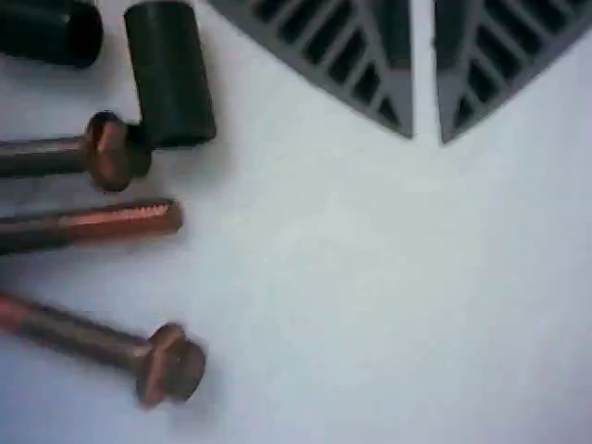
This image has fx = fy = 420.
Are the camera and the spot at pixel (244, 184) more than 9 centimetres apart?
=> yes
Distance, the spot at pixel (208, 240) to the spot at pixel (467, 186)?
=> They're about 14.2 centimetres apart.
i need the depth for the spot at pixel (228, 282)
=> 22.3 centimetres, roughly.
Estimate depth: the spot at pixel (252, 219).
=> I'd estimate 21.9 centimetres.
Tell me the distance between the camera and the spot at pixel (467, 186).
=> It's roughly 22.8 centimetres from the lens.
